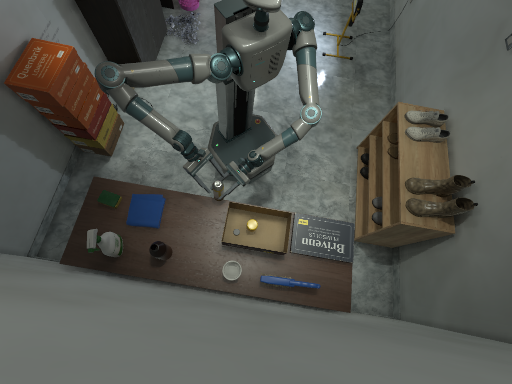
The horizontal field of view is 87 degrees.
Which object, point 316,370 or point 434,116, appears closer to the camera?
point 316,370

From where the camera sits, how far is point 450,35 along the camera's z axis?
2.024 metres

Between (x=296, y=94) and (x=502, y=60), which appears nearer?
(x=502, y=60)

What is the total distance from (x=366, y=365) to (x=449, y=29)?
2.658m

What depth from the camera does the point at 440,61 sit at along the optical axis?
2.087m

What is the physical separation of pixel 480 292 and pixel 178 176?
7.064 ft

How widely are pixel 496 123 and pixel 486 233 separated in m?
0.615

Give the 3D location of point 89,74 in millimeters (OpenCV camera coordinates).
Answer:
(-1138, -803, 1834)

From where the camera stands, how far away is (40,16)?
66.33 inches

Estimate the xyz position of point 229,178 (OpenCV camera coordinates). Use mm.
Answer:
(-223, -113, 2254)

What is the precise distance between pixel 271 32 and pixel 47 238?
7.075 ft

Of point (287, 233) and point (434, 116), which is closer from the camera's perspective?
point (287, 233)

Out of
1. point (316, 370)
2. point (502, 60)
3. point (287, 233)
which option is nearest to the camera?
point (316, 370)

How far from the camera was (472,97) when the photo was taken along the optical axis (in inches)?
66.91

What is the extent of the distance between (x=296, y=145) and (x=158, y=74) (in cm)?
163.9

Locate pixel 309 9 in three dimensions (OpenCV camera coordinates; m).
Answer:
(0.618, -2.108, 3.100)

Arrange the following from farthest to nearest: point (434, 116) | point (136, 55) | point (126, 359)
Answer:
point (136, 55) → point (434, 116) → point (126, 359)

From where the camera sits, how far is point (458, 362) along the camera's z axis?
37.9 centimetres

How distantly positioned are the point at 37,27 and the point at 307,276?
7.223 feet

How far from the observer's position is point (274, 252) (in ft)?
4.262

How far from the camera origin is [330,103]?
106.05 inches

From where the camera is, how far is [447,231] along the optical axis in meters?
1.624

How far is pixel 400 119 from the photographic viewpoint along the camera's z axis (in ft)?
6.116
